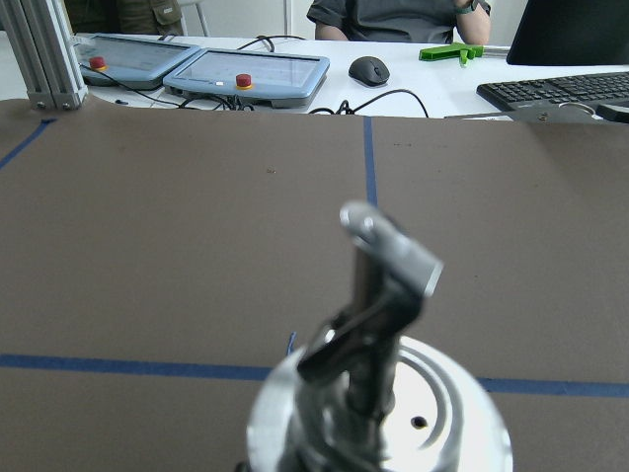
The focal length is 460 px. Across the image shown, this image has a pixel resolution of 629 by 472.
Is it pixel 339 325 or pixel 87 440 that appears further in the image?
pixel 87 440

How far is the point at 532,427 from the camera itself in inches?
10.71

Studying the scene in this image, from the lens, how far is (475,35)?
143.4 cm

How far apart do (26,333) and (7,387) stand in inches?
1.72

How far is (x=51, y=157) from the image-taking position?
1.662 ft

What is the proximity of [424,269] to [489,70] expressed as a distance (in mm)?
1037

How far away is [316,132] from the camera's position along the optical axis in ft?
1.865

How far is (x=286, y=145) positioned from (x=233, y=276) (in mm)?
226

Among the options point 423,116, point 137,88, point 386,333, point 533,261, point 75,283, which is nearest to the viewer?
point 386,333

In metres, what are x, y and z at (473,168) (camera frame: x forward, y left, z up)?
(0.509, -0.178, 0.076)

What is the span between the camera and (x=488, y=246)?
40.3 cm

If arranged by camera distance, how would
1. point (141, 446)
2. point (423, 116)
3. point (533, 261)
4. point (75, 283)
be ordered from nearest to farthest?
point (141, 446) < point (75, 283) < point (533, 261) < point (423, 116)

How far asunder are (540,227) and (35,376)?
425 millimetres

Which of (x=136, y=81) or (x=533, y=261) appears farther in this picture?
(x=136, y=81)

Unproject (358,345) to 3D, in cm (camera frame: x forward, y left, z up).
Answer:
(16.1, -1.6, -3.9)

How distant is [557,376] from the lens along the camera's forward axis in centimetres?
30.0

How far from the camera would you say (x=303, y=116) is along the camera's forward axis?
606mm

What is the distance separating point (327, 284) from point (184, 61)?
0.789 m

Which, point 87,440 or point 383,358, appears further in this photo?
point 87,440

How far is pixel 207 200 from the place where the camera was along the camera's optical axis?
1.473 feet

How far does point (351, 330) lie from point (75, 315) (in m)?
0.254

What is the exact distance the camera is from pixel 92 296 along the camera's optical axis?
0.347 metres

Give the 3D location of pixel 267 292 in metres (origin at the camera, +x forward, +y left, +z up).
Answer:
(0.354, 0.037, -0.044)
